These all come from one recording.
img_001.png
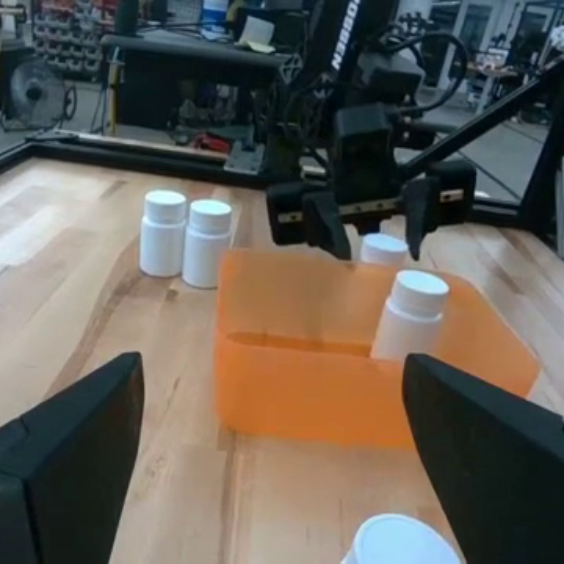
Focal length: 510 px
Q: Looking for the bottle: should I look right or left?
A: left
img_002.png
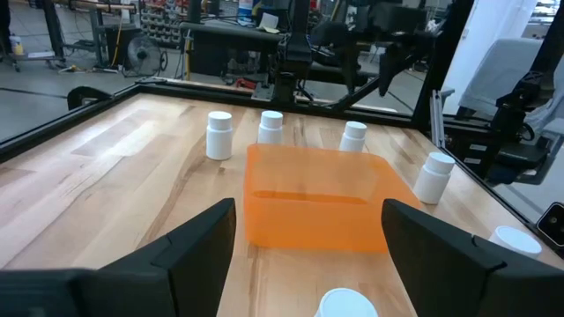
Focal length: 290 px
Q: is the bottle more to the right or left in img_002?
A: right
